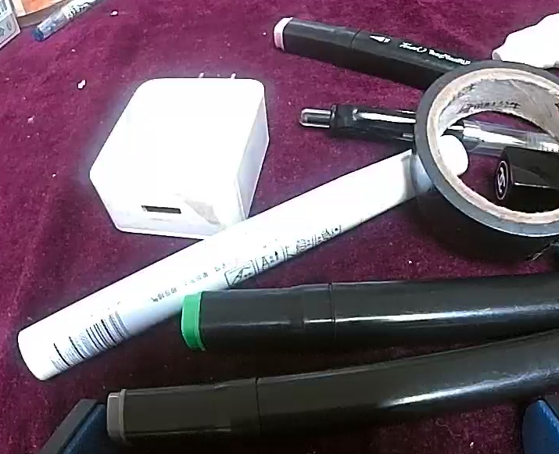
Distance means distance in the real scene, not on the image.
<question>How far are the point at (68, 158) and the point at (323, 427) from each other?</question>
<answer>Roughly 0.137 m</answer>
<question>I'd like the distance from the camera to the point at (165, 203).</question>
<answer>Roughly 0.133 m</answer>
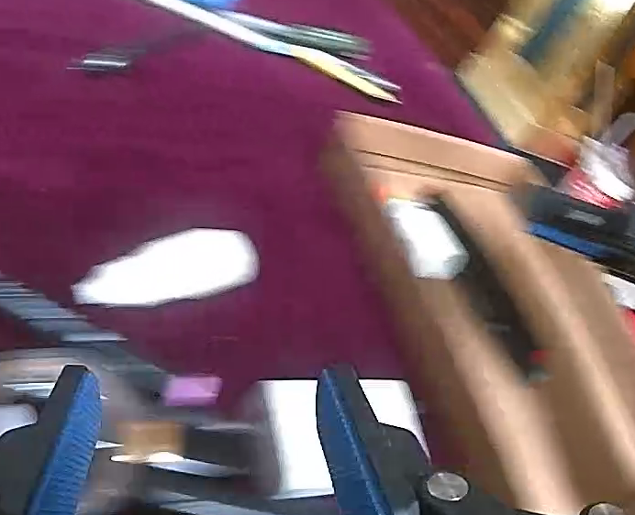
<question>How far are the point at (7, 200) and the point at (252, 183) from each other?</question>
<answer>Roughly 0.145 m</answer>
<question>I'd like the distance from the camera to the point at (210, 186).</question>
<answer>Roughly 0.312 m</answer>
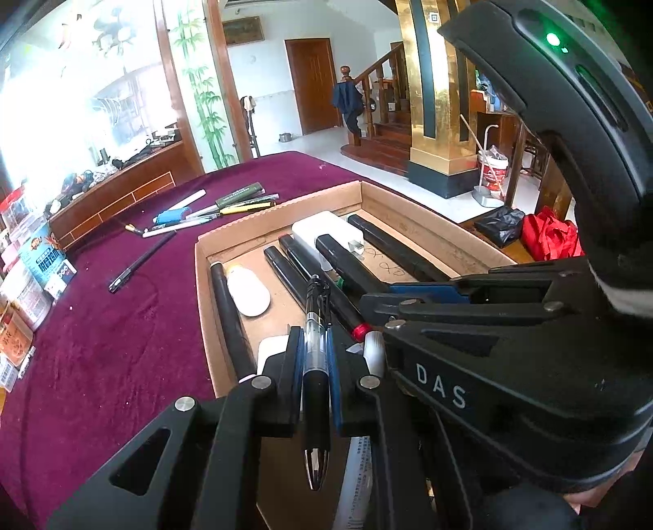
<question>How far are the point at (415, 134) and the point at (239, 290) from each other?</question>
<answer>Roughly 2.203 m</answer>
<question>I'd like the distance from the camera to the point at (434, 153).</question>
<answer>Roughly 1.732 m</answer>
